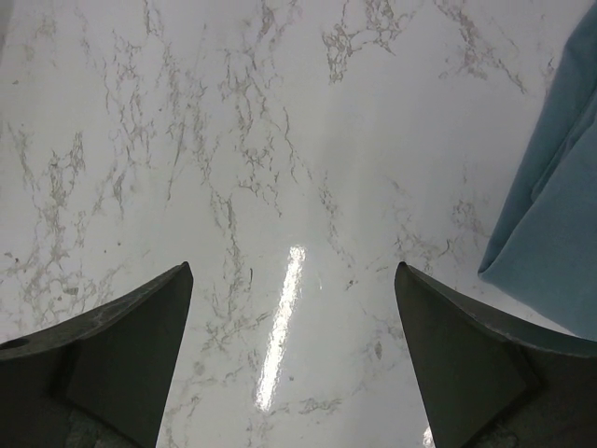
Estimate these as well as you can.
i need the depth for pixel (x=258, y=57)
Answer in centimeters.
roughly 34.0 centimeters
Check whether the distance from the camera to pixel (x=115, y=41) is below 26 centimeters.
nope
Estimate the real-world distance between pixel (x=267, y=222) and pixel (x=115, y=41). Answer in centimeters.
roughly 28.9 centimeters
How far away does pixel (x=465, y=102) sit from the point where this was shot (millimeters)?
roughly 271 millimeters
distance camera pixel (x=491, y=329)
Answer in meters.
roughly 0.082 meters
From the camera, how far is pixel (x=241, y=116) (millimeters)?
roughly 345 millimeters
